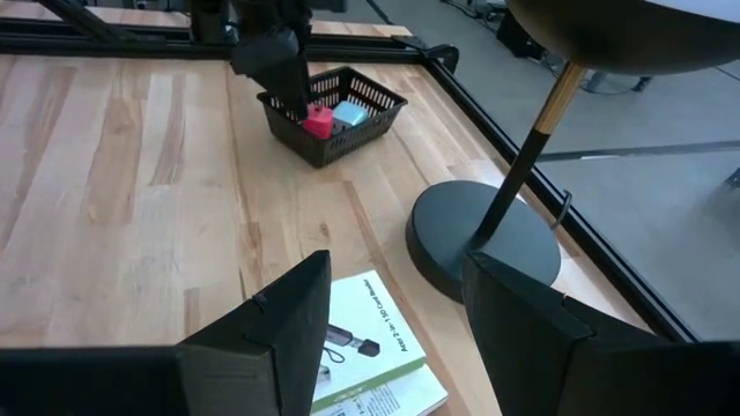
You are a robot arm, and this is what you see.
shift to point the fingers at the small black slotted basket at (x=335, y=110):
Left: 5.3 centimetres; up: 0.0 centimetres.
remaining stroke from fingertips to the white printed card at (x=370, y=346):
11.5 centimetres.
fingertip centering move for the white printed card at (x=370, y=346):
Left: 0.9 centimetres; down: 12.7 centimetres.
